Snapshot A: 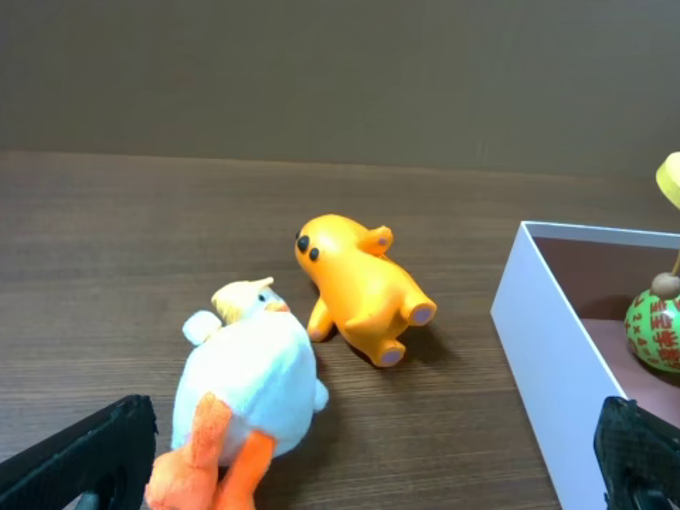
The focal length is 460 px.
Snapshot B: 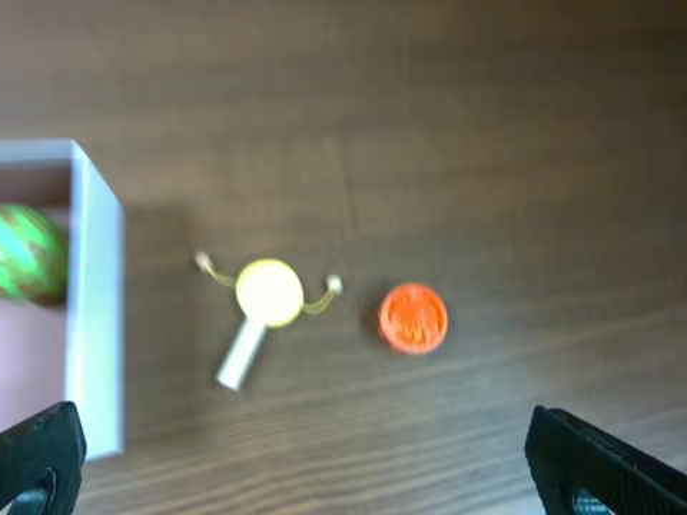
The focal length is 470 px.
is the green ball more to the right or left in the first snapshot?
right
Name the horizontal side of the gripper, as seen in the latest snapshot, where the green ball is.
left
